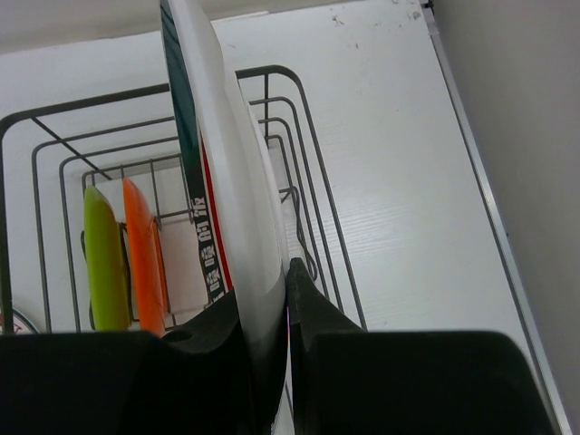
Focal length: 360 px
**Question:** From the camera, how far is the surface at [414, 59] (cm)? Format: JSON
**Answer:** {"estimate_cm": 42.5}

**Question:** Find the real distance, not the image one, between the surface at [33, 93] and the surface at [362, 105]. Use cm. Format: JSON
**Answer:** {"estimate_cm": 37.6}

**Question:** Range to the surface at [456, 169] (cm)? Format: JSON
**Answer:** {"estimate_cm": 39.9}

**Question:** Of the surface at [239, 42] and the surface at [250, 420], which sits deeper in the scene? Format: JSON
**Answer:** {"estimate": "surface at [239, 42]"}

